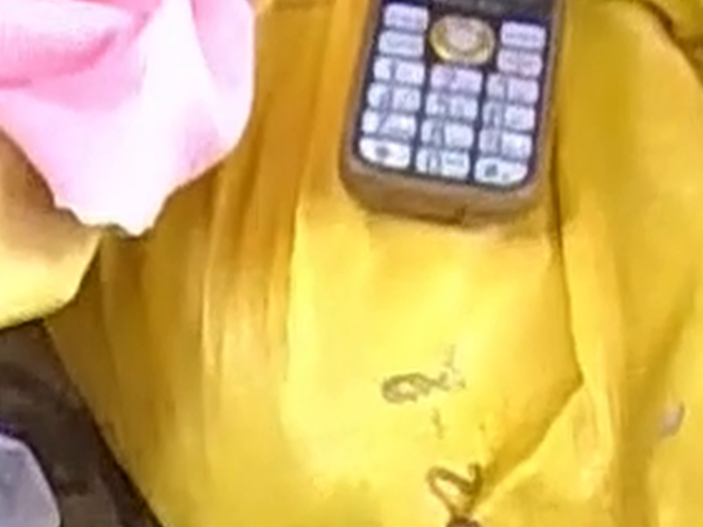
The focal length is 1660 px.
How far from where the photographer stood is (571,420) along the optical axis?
1.493ft

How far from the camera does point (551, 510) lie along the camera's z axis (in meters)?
0.448

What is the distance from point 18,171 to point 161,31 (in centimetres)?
5.5

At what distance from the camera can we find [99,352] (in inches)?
19.21

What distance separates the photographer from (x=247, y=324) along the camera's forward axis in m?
0.481

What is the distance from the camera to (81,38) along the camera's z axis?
0.440 meters

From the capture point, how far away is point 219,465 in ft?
1.585

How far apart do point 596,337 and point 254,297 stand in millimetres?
100

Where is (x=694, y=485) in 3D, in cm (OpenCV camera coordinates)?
(9.7, 6.3, 46.4)

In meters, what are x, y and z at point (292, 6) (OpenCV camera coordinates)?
(-0.019, -0.085, 0.550)

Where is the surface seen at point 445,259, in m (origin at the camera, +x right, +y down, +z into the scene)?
(0.027, -0.001, 0.473)

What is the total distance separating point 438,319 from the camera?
0.467m

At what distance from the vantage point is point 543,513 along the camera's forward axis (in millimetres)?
449

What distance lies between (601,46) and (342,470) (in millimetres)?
172

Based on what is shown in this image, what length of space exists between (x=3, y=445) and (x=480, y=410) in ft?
0.500

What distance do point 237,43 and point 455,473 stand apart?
138 millimetres

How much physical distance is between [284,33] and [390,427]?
0.156m

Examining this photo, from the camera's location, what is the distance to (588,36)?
53.7 centimetres
